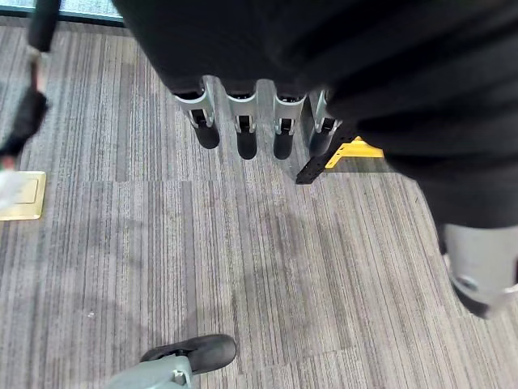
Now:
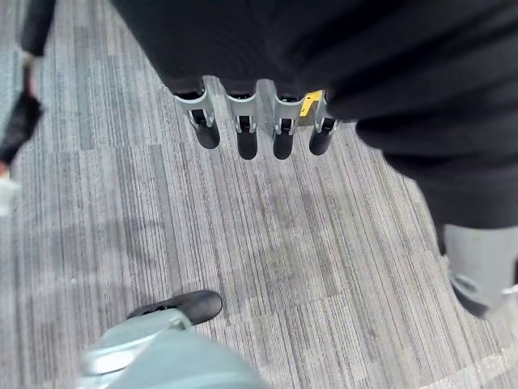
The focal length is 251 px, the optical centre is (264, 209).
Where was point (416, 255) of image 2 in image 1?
[429, 310]
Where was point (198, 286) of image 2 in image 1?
[213, 329]
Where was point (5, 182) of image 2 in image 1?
moved
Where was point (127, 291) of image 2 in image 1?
[143, 329]
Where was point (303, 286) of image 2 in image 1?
[318, 336]
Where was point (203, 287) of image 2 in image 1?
[218, 330]
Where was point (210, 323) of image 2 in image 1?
[222, 371]
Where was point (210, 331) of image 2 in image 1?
[221, 378]
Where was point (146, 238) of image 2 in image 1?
[168, 274]
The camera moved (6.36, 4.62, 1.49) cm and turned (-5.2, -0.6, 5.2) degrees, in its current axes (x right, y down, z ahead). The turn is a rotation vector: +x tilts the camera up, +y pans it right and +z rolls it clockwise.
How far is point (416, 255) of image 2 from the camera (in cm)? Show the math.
In image 1: (429, 310)
Lens distortion: small
With the camera's turn undone = (429, 310) rotated by (5.2, 0.6, -5.2) degrees = (435, 270)
Parallax in x = 435 − 416 = 19 px
Pixels from centre = 435 − 264 = 171 px
Depth = (focal length × move right − pixels from centre × move ahead) / parallax = (251 × 6.36 − 171 × 1.49) / 19 = (1596.36 − 254.79) / 19 = 1341.57 / 19 = 70.6 cm
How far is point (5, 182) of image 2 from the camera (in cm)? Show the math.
In image 1: it moved, so can't triangulate
Estimated depth ≈ 23.0 cm
